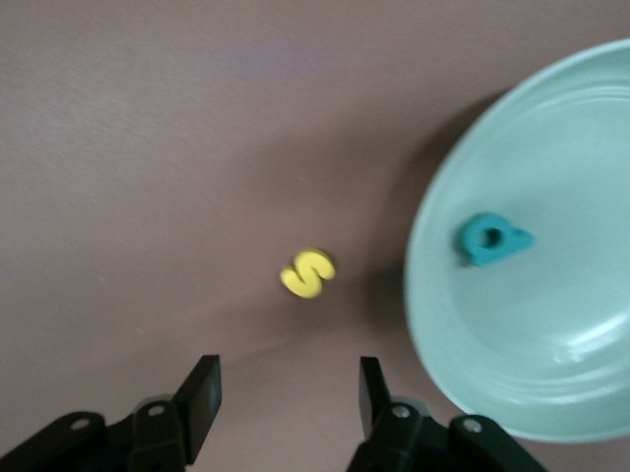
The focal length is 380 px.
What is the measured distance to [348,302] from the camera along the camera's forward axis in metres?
0.205

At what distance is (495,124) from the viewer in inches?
6.54

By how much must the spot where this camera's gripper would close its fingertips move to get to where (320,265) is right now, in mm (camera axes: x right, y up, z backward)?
(12, 46, -28)

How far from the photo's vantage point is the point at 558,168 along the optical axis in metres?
0.186

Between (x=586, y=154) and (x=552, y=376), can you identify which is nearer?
(x=586, y=154)

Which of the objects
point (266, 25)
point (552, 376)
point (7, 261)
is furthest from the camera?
point (552, 376)

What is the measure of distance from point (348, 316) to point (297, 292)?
0.108 feet

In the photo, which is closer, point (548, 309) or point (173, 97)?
point (173, 97)

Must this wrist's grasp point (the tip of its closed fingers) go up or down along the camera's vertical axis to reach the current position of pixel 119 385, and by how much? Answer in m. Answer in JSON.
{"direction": "down", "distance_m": 0.024}

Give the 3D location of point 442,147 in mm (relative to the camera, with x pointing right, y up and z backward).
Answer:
(61, 44, -185)

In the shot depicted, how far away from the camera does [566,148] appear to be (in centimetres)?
18.2

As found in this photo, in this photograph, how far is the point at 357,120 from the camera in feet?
0.590

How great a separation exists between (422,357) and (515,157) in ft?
0.347

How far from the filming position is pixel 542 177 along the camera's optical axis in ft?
0.611

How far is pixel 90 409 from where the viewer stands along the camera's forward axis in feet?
0.710

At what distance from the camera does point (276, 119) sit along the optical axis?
0.585ft

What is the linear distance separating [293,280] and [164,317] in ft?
0.239

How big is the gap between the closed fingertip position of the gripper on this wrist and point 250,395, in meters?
0.069

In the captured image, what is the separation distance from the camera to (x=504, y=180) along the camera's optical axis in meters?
0.185

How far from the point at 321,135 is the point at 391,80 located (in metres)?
0.041

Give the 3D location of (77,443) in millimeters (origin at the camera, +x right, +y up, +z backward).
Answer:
(-63, -54, -98)

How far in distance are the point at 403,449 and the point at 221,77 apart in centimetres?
16.2

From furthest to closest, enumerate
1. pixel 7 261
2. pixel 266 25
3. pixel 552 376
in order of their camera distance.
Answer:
pixel 552 376 > pixel 7 261 > pixel 266 25

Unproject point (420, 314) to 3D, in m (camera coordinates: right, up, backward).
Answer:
(0.050, -0.037, -0.182)

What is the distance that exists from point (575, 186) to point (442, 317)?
0.305 feet

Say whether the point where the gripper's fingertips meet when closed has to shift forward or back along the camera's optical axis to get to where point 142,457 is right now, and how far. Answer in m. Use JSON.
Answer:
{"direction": "back", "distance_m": 0.075}

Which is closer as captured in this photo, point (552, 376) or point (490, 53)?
point (490, 53)
